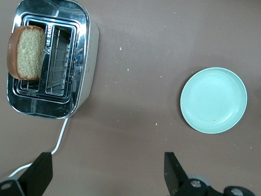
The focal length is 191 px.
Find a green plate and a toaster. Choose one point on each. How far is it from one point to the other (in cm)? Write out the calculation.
Green plate: pixel (214, 100), depth ≈ 57.2 cm
Toaster: pixel (53, 57), depth ≈ 39.5 cm
Offset in the image plane ≈ 43.6 cm
Depth offset = 57.2 - 39.5 = 17.7 cm
Total distance = √(offset in the image plane² + depth offset²) = √(43.6² + 17.7²) = 47.1 cm
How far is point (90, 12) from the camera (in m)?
0.550
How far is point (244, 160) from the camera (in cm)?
60.1
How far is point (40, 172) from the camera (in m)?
0.129
